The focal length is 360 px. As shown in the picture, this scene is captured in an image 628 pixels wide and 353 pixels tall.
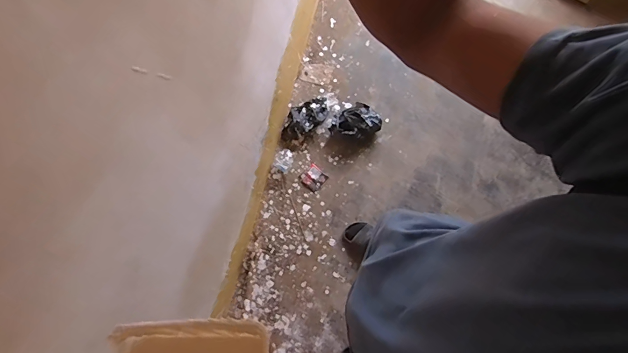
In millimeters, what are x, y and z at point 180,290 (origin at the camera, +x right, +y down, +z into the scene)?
(-289, 246, 783)

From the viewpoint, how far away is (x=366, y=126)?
1.422m

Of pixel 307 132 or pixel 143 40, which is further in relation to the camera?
pixel 307 132

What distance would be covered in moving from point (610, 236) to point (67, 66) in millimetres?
467

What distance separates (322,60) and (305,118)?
0.294 meters

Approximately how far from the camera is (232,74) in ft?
2.642

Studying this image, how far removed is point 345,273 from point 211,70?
36.79 inches

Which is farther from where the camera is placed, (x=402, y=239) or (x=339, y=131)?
(x=339, y=131)

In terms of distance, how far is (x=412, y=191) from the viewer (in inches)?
56.85

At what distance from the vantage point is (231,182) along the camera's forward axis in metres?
1.007

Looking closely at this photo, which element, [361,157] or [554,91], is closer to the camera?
[554,91]

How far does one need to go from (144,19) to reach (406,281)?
0.474 metres

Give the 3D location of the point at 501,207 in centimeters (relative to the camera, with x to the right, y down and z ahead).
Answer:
(73.1, 12.1, 141.5)

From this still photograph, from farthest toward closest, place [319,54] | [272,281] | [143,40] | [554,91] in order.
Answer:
[319,54] > [272,281] > [143,40] > [554,91]

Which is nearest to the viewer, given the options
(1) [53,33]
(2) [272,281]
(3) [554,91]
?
(3) [554,91]

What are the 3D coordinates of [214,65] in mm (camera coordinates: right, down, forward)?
(-189, -212, 690)

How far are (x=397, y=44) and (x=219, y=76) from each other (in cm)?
47.6

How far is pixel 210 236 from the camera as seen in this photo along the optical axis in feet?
3.035

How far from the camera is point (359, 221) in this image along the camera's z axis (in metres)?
1.418

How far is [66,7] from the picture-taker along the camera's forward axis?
33.5 cm

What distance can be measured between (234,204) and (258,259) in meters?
0.377

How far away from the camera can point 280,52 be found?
1.103 meters

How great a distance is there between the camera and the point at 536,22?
1600mm
